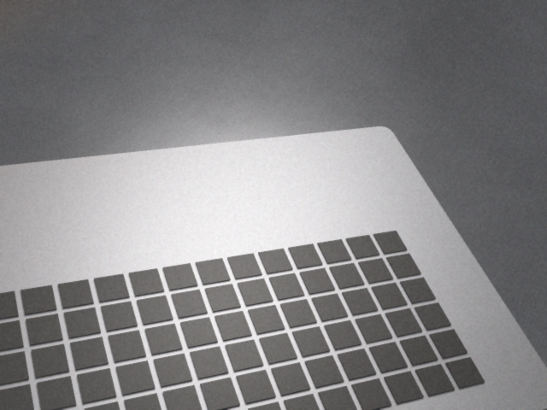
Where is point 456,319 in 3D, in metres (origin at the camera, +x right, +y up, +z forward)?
(0.105, -0.065, 0.451)

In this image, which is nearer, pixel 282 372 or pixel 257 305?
pixel 282 372

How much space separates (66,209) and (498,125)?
0.338 metres

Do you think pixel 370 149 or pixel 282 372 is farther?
pixel 370 149

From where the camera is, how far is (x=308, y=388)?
401 millimetres

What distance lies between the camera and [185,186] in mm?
487

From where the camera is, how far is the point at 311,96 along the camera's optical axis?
594 millimetres

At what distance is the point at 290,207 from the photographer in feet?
1.608

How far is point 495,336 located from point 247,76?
272 mm

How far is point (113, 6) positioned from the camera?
63.2 centimetres

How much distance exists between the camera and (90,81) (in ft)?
1.841

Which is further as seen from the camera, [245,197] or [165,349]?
[245,197]

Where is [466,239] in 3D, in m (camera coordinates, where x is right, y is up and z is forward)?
(0.126, -0.023, 0.515)

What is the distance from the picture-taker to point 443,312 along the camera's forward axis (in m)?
0.451

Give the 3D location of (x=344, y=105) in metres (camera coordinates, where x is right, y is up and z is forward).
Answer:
(0.053, 0.075, 0.593)

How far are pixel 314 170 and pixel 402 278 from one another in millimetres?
98

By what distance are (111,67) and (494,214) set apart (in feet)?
0.960

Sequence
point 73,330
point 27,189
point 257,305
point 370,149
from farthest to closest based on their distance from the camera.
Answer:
point 370,149 > point 27,189 > point 257,305 > point 73,330

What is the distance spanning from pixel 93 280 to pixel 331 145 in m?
0.196

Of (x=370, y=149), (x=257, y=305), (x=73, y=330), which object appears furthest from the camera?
(x=370, y=149)

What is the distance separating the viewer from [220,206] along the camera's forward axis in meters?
0.481

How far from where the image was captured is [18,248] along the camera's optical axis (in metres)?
0.432

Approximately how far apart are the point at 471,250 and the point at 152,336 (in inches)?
8.64
